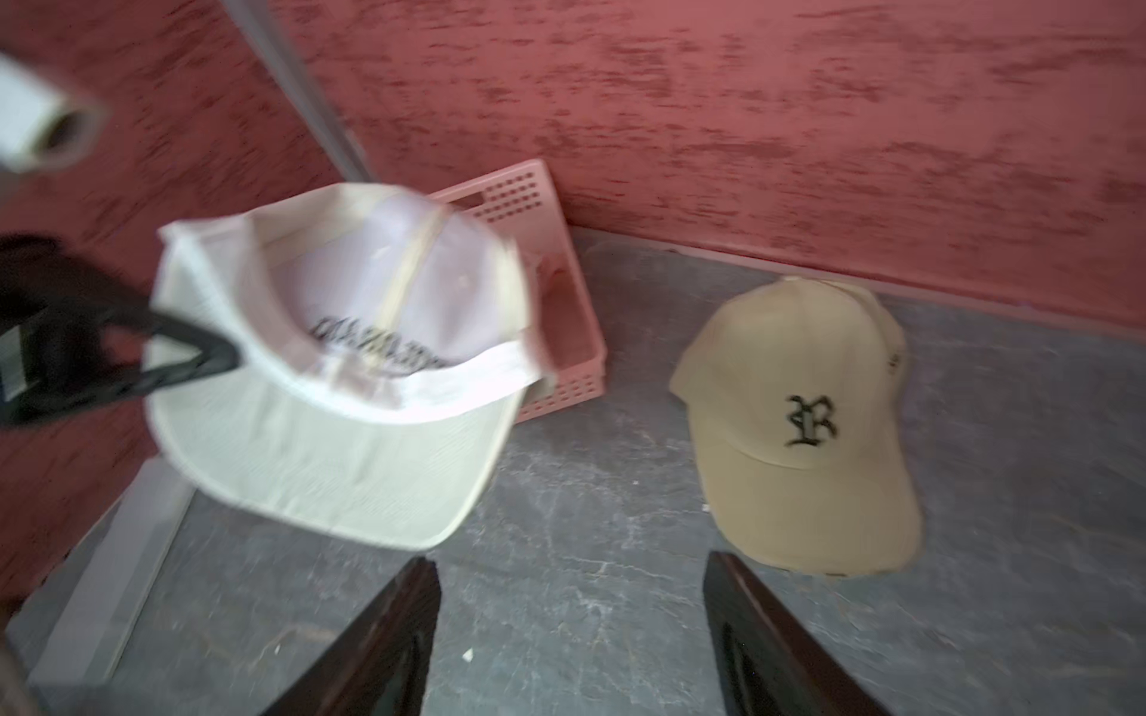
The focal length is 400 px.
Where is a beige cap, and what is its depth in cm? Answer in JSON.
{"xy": [789, 374], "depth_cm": 32.8}
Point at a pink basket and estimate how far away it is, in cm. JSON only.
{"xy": [511, 197], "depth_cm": 58.8}
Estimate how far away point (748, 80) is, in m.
0.375
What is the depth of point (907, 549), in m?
0.307
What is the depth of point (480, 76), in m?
0.500
